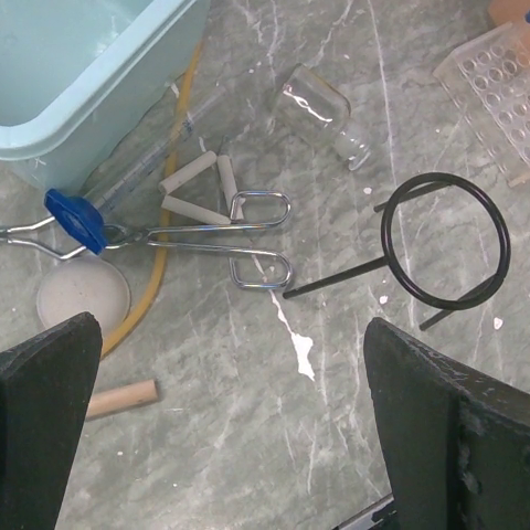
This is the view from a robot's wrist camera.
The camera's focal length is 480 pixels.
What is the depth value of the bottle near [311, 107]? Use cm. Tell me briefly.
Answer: From the viewpoint of this photo, the bottle near [311, 107] is 39.5 centimetres away.
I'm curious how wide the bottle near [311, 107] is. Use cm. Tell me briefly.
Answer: Measured across, the bottle near [311, 107] comes to 4.6 centimetres.
